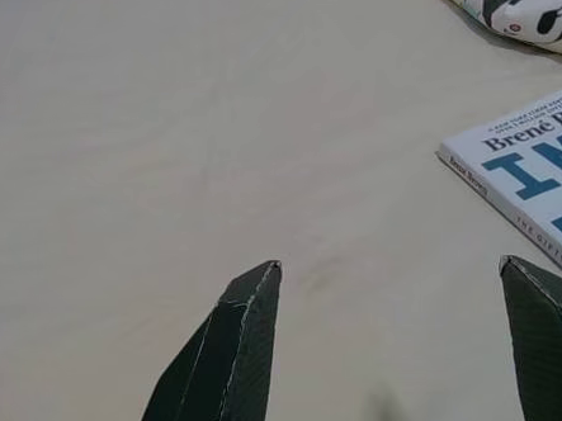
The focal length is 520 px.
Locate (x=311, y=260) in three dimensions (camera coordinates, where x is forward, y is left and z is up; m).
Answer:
(0.229, -0.014, -0.022)

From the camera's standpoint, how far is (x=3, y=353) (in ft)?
0.633

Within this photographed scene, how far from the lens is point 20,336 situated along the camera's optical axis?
0.199 m

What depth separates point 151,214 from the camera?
0.840 ft

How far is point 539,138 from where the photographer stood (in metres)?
0.295

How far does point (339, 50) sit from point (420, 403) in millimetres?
336

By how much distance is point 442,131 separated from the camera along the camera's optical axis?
1.058 ft

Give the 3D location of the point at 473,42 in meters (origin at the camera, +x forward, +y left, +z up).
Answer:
(0.457, -0.179, 0.156)

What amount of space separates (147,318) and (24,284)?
0.187ft

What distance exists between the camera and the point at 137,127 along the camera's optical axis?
1.069 ft

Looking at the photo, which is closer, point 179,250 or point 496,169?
point 179,250

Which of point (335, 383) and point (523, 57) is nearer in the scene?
point (335, 383)

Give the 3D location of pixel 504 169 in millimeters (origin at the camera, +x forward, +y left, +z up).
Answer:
(276, -125, 23)

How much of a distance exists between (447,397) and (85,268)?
0.157 m

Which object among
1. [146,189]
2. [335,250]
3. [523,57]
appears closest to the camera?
[335,250]

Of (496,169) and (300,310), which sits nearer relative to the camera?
(300,310)

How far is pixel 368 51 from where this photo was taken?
43.5cm

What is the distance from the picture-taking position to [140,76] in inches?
15.26

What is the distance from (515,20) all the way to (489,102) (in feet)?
0.474

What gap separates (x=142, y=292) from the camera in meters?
0.216

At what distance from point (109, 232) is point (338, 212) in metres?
0.109

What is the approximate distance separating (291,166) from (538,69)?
0.866 ft

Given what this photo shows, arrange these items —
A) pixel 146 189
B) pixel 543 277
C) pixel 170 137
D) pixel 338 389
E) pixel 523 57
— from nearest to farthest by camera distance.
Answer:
1. pixel 543 277
2. pixel 338 389
3. pixel 146 189
4. pixel 170 137
5. pixel 523 57
